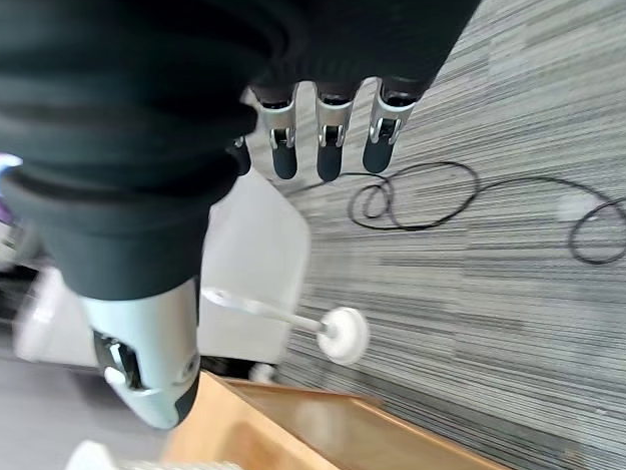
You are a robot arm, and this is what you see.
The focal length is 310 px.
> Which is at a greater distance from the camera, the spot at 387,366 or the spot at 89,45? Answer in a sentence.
From the camera's viewpoint, the farther of the spot at 387,366 and the spot at 89,45 is the spot at 387,366.
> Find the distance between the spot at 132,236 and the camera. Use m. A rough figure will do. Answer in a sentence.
The image puts the spot at 132,236 at a depth of 0.06 m.
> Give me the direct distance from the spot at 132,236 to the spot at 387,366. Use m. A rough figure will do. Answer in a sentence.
Taking depth into account, the spot at 132,236 and the spot at 387,366 are 0.72 m apart.
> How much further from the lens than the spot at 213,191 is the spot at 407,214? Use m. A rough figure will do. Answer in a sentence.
The additional distance from the camera to the spot at 407,214, beyond the spot at 213,191, is 0.74 m.
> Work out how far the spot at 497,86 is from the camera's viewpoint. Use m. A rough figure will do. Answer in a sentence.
In camera coordinates, the spot at 497,86 has a depth of 0.78 m.
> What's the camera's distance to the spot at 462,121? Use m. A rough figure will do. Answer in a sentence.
The camera sees the spot at 462,121 at a depth of 0.81 m.
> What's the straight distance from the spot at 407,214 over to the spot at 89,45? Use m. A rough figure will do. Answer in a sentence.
The direct distance between the spot at 407,214 and the spot at 89,45 works out to 0.81 m.
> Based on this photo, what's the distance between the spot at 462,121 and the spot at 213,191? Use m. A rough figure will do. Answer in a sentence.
Taking depth into account, the spot at 462,121 and the spot at 213,191 are 0.87 m apart.
